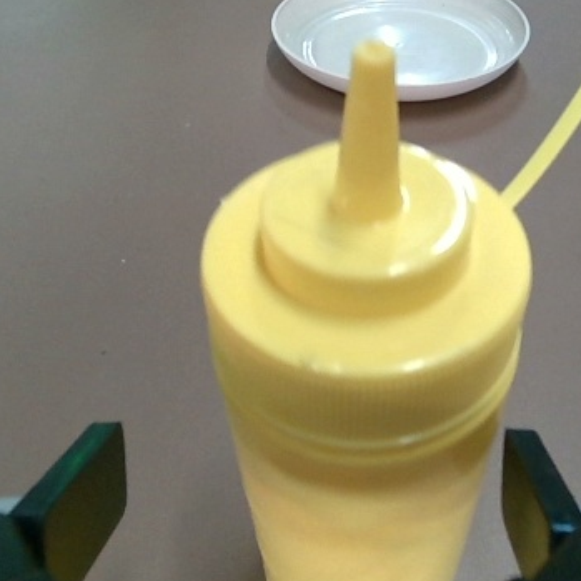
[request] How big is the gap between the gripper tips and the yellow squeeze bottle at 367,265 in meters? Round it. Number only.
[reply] 0.08
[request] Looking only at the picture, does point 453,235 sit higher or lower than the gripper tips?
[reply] higher
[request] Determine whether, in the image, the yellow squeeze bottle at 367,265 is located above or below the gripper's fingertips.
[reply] above
